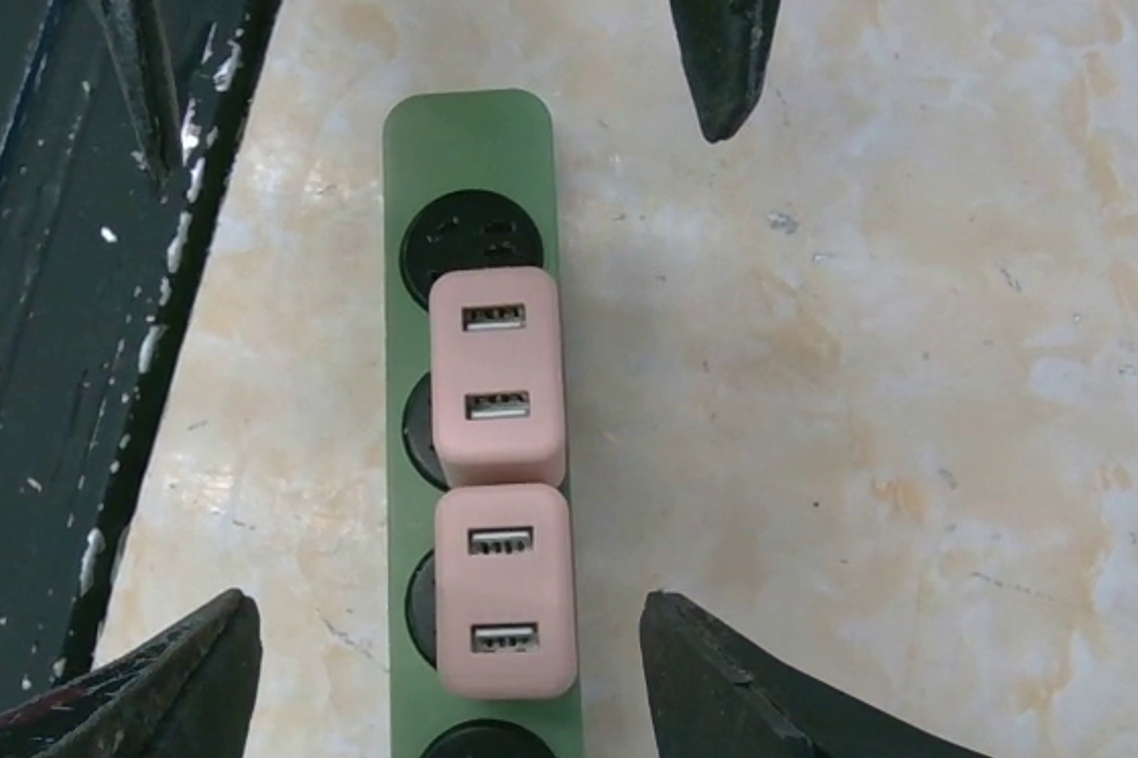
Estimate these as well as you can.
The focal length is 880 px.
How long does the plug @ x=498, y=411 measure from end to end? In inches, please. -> 1.7 inches.
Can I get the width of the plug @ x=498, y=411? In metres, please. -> Something like 0.026 metres.
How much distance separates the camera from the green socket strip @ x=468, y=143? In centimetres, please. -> 23.2 centimetres, roughly.
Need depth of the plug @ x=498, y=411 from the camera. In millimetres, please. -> Depth: 171 millimetres.
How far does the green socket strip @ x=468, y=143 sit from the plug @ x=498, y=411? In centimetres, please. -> Somewhere around 9.8 centimetres.
